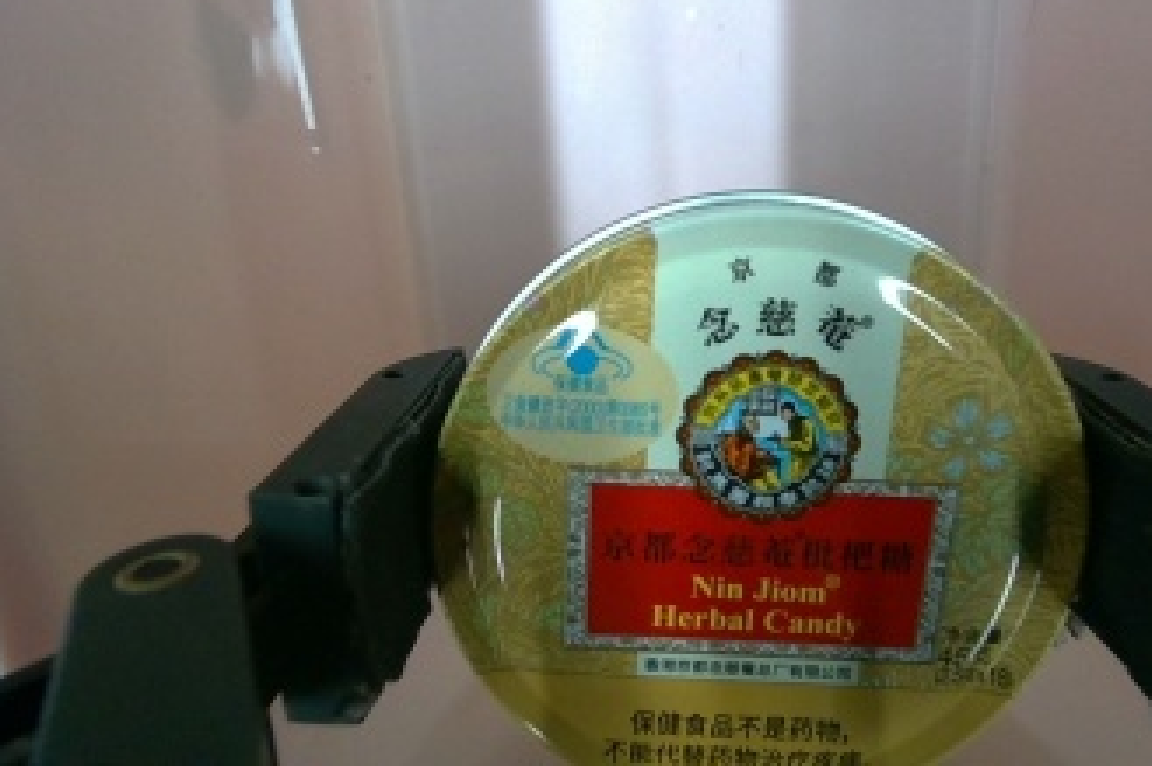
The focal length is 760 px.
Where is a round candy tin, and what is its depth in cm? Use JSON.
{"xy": [761, 501], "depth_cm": 6.7}
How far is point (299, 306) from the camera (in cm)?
19.3
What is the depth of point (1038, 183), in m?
0.186
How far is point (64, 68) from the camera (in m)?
0.176
